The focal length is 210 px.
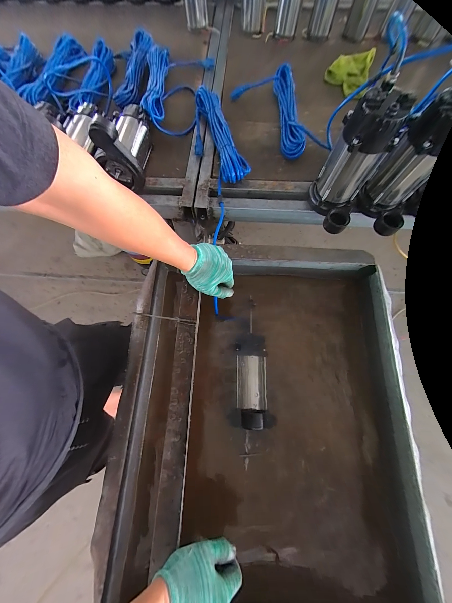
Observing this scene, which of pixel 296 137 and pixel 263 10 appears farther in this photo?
pixel 263 10

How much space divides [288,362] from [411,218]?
51.6cm

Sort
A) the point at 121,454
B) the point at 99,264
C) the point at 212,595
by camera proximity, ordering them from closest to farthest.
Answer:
the point at 212,595, the point at 121,454, the point at 99,264

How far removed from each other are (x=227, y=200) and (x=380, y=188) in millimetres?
389

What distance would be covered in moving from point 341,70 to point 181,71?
0.58 m

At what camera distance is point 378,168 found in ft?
1.69

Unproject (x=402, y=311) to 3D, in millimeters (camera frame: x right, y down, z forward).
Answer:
(1134, 61, 1352)

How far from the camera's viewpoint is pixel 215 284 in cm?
44.5

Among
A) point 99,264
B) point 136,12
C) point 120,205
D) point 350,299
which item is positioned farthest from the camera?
point 99,264

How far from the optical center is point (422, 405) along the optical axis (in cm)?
114.4

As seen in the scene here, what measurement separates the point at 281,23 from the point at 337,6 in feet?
0.71

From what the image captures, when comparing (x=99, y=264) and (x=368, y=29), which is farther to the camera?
(x=99, y=264)

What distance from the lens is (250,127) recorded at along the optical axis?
70.0cm

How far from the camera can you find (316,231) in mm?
1513

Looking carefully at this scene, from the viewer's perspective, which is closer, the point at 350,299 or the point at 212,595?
the point at 212,595

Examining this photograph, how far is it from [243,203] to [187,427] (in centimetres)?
56.7

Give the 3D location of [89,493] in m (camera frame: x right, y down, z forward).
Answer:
(-0.690, 0.970, 1.066)

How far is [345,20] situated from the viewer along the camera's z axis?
0.84m

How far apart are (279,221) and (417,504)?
688 mm

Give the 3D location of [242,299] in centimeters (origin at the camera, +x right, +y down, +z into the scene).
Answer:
(4.9, -0.5, 64.0)

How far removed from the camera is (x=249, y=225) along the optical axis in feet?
5.04

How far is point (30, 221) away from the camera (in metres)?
1.45

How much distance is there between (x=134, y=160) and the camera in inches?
20.61
